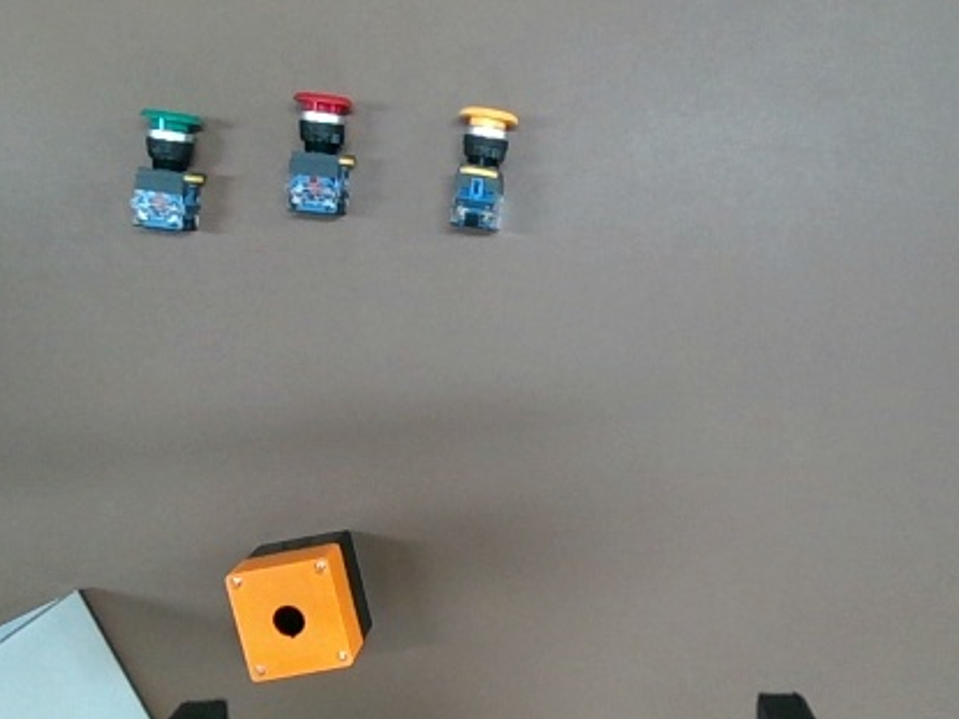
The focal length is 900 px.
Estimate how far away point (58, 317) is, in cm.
63.9
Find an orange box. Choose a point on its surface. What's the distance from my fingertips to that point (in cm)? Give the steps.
Where the fingertips would meet: pixel (494, 713), depth ≈ 16.4 cm
Orange box: pixel (299, 602), depth ≈ 60.1 cm
Forward = object depth - fingertip depth = 60.1 - 16.4 = 43.7 cm
Right of the fingertips ≈ -16.0 cm
Down from the fingertips ≈ 8.5 cm
Total distance = sqrt(forward^2 + right^2 + down^2) = sqrt(43.7^2 + (-16.0)^2 + 8.5^2) = 47.3 cm
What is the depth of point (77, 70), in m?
0.612
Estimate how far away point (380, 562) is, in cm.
66.1
